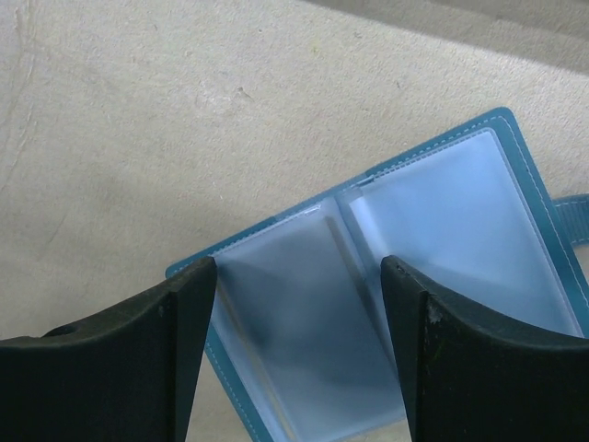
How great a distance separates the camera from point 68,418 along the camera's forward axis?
0.06 meters

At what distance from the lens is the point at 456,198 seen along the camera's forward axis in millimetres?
145

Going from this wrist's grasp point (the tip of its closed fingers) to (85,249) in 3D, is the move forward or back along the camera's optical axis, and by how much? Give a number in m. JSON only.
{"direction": "forward", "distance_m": 0.022}

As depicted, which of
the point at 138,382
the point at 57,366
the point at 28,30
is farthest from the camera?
the point at 28,30

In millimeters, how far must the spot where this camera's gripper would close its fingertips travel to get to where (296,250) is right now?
9

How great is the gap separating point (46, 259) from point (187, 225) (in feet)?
0.25

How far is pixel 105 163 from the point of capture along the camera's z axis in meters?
0.16

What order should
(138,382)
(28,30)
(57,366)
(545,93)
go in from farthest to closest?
(28,30) → (545,93) → (138,382) → (57,366)

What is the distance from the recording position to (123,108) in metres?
0.15

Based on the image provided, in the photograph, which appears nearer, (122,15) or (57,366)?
(57,366)

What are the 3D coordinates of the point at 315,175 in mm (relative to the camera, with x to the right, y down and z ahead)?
(6, -21, 150)

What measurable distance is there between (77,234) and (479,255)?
0.18 m

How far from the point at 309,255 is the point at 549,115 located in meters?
0.11

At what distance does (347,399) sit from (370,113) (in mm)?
128

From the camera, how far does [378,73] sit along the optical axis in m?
0.14

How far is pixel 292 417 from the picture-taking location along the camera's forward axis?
0.572ft

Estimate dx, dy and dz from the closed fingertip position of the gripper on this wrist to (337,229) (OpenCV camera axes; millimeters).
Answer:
(17, -14, 4)

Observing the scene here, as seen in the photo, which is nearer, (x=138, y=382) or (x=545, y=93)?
(x=138, y=382)

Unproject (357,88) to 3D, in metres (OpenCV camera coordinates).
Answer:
(0.022, -0.054, 0.142)

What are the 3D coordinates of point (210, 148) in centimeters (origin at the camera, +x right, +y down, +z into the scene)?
(-3.8, -3.3, 15.4)

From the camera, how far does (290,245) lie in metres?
0.16

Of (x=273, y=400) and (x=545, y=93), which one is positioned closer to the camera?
(x=545, y=93)

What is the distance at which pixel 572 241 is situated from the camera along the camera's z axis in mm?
142

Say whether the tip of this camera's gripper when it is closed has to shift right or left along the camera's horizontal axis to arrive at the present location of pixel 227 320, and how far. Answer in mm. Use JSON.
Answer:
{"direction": "left", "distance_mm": 33}

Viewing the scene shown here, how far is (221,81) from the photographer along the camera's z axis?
0.485 feet

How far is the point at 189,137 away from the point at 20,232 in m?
0.10

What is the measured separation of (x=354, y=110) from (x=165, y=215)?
3.70 inches
